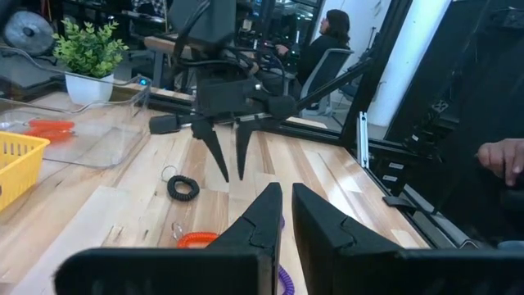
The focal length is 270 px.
### Rotate the picture 90 degrees clockwise: which edge, bottom or top, is the black spring keychain now closer to?
top

### Suppose the picture is shown in a mirror. Does the black spring keychain then appear on the left?
no

### To turn away from the yellow tray located at [22, 147], should the wrist camera pan left or right?
right

